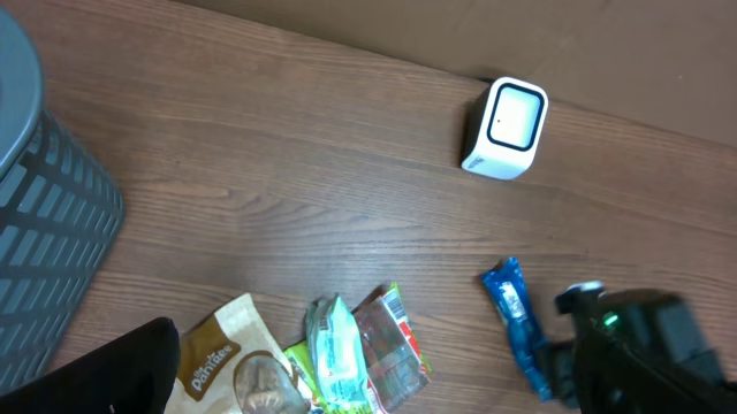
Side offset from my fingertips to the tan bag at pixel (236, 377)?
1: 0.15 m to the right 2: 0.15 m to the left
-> 2
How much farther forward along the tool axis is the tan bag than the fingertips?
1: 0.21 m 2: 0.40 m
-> 1
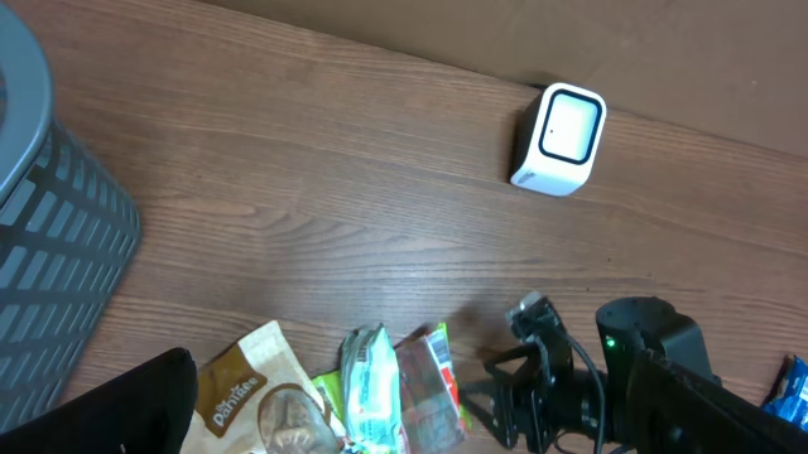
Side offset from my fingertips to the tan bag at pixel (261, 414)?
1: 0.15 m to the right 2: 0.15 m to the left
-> 2
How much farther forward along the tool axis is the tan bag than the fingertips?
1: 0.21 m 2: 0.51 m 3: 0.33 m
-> 1
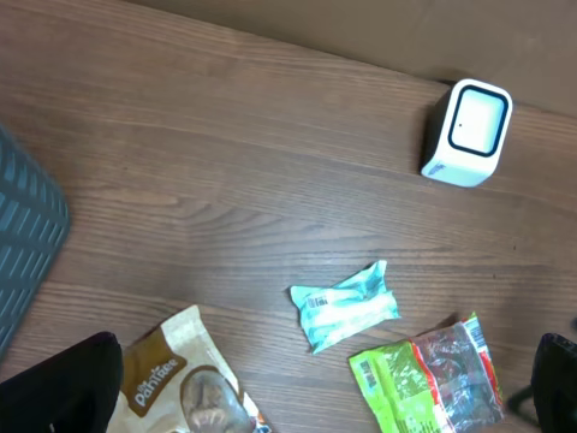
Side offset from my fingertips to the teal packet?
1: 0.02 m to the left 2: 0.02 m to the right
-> 2
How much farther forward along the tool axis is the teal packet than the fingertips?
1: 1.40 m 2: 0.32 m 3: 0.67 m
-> 2
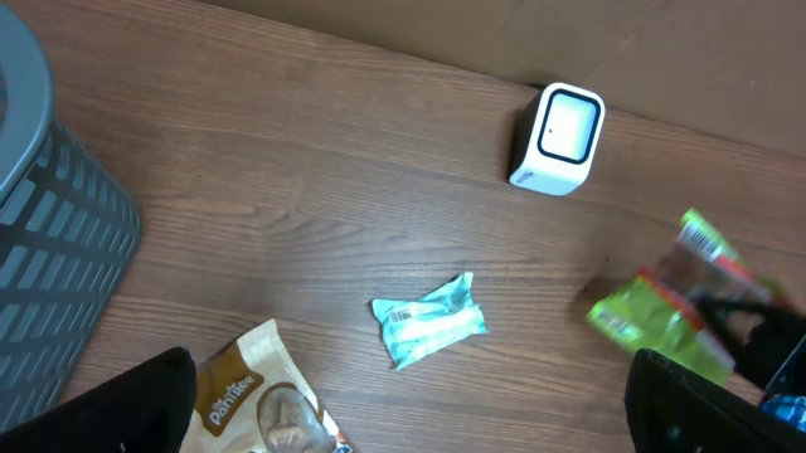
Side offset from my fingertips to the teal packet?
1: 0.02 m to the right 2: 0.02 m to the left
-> 1
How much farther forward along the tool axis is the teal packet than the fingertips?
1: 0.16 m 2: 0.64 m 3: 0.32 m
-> 3
